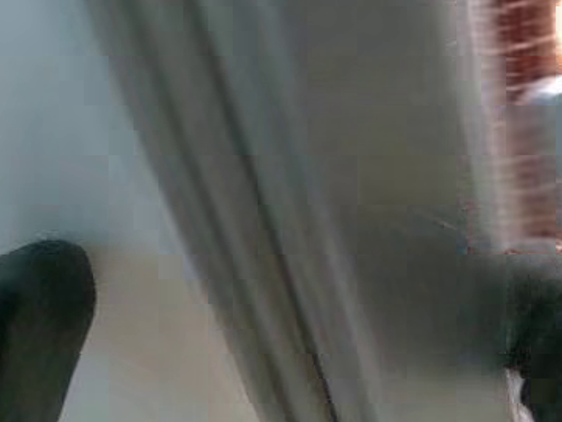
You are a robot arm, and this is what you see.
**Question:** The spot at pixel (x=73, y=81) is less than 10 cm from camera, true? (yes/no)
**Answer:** Yes.

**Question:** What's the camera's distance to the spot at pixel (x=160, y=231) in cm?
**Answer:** Approximately 8 cm.

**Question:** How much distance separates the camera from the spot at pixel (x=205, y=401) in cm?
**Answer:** Approximately 9 cm.

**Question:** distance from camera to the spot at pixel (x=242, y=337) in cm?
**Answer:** Approximately 8 cm.

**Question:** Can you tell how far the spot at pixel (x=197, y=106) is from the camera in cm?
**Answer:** Approximately 7 cm.

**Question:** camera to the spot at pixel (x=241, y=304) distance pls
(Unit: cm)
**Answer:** Approximately 8 cm.

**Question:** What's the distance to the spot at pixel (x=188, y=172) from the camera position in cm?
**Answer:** Approximately 7 cm.

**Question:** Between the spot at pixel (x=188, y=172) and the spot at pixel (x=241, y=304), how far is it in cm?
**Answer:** Approximately 2 cm.

